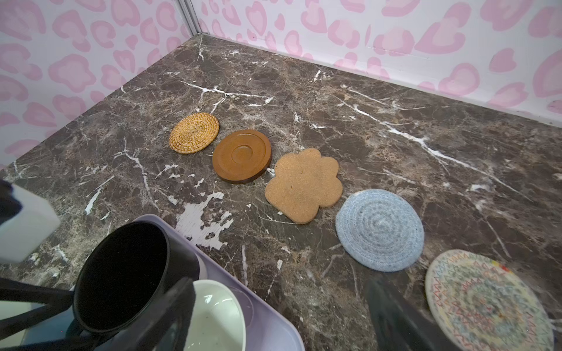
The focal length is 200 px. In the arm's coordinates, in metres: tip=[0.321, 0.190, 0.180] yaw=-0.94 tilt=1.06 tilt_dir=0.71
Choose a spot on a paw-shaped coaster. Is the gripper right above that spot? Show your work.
Paw-shaped coaster: at (305, 187)
Going straight down, the gripper lands at: (298, 304)
Offset right in the picture ≈ 0.021 m
Offset up in the picture ≈ 0.146 m
Picture right, in the arm's axes = (cos(yaw), sin(yaw)) = (cos(-0.94), sin(-0.94)) = (0.590, -0.808)
Picture up, in the arm's axes = (-sin(yaw), cos(yaw)) = (0.808, 0.590)
Move = offset right × picture right + offset up × picture up = 0.021 × (0.590, -0.808) + 0.146 × (0.808, 0.590) = (0.130, 0.069) m
Target = tip + move = (0.321, 0.190) + (0.130, 0.069) = (0.451, 0.259) m
Length of the move = √(0.130² + 0.069²) = 0.147 m
Lined up (within 0.02 m)? 0.147 ≥ 0.02, so no
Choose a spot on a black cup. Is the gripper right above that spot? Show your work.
Black cup: at (108, 307)
Going straight down, the gripper lands at: (298, 304)
Offset right in the picture ≈ -0.181 m
Offset up in the picture ≈ -0.003 m
Picture right, in the arm's axes = (cos(yaw), sin(yaw)) = (cos(-0.94), sin(-0.94)) = (0.590, -0.808)
Picture up, in the arm's axes = (-sin(yaw), cos(yaw)) = (0.808, 0.590)
Move = offset right × picture right + offset up × picture up = -0.181 × (0.590, -0.808) + (-0.003) × (0.808, 0.590) = (-0.109, 0.144) m
Target = tip + move = (0.321, 0.190) + (-0.109, 0.144) = (0.212, 0.334) m
Length of the move = √((-0.109)² + 0.144²) = 0.181 m
Lined up (within 0.02 m)? 0.181 ≥ 0.02, so no
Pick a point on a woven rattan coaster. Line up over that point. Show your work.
Woven rattan coaster: at (194, 133)
Going straight down, the gripper lands at: (298, 304)
Offset right in the picture ≈ -0.196 m
Offset up in the picture ≈ 0.287 m
Picture right, in the arm's axes = (cos(yaw), sin(yaw)) = (cos(-0.94), sin(-0.94)) = (0.590, -0.808)
Picture up, in the arm's axes = (-sin(yaw), cos(yaw)) = (0.808, 0.590)
Move = offset right × picture right + offset up × picture up = -0.196 × (0.590, -0.808) + 0.287 × (0.808, 0.590) = (0.116, 0.328) m
Target = tip + move = (0.321, 0.190) + (0.116, 0.328) = (0.437, 0.518) m
Length of the move = √(0.116² + 0.328²) = 0.348 m
Already lined up (within 0.02 m)? 0.348 ≥ 0.02, so no
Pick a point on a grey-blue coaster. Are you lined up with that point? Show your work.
Grey-blue coaster: at (379, 228)
Going straight down, the gripper lands at: (298, 304)
Offset right in the picture ≈ 0.114 m
Offset up in the picture ≈ 0.078 m
Picture right, in the arm's axes = (cos(yaw), sin(yaw)) = (cos(-0.94), sin(-0.94)) = (0.590, -0.808)
Picture up, in the arm's axes = (-sin(yaw), cos(yaw)) = (0.808, 0.590)
Move = offset right × picture right + offset up × picture up = 0.114 × (0.590, -0.808) + 0.078 × (0.808, 0.590) = (0.130, -0.046) m
Target = tip + move = (0.321, 0.190) + (0.130, -0.046) = (0.451, 0.144) m
Length of the move = √(0.130² + (-0.046)²) = 0.138 m
Lined up (within 0.02 m)? 0.138 ≥ 0.02, so no
